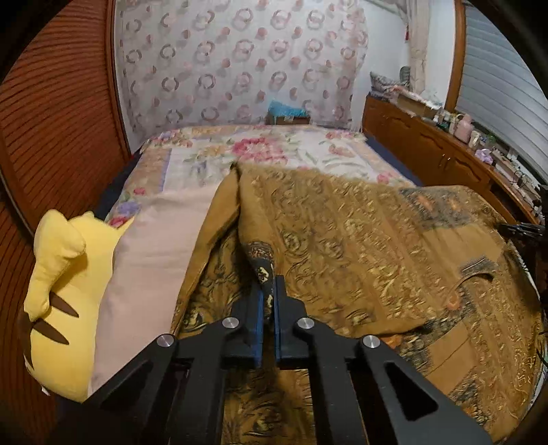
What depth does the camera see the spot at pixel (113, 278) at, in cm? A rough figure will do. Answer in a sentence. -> That's 13 cm.
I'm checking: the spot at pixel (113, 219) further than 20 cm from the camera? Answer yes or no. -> Yes
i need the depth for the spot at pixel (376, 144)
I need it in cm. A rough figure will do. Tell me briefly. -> Around 120 cm.
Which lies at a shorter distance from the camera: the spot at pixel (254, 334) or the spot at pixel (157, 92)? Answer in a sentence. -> The spot at pixel (254, 334) is closest.
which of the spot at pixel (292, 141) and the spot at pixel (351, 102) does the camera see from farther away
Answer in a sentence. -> It's the spot at pixel (351, 102).
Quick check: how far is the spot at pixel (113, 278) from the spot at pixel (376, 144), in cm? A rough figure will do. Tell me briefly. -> Straight line: 148 cm.
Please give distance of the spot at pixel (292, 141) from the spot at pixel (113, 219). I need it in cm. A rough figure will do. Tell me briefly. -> ~92 cm
